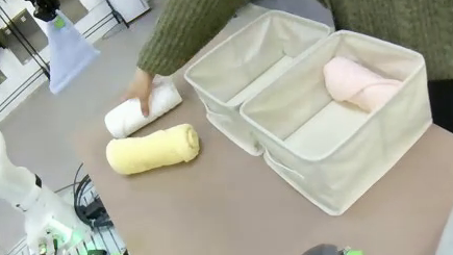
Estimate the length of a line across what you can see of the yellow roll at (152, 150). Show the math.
Real size ≈ 7.0 cm
Edges: (149, 136), (156, 166)
Size in pixels = √((156 - 149)² + (166 - 136)²) = 31 px
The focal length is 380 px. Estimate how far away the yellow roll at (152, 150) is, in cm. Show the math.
Distance from the camera = focal length · real size / size in pixels = 380 · 7.0 / 31 = 85.8 cm
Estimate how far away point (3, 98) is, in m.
3.898
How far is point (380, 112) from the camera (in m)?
0.536
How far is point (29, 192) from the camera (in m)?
0.939
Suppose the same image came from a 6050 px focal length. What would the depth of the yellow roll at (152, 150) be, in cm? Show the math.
Distance from the camera = focal length · real size / size in pixels = 6050 · 7.0 / 31 = 1366.1 cm
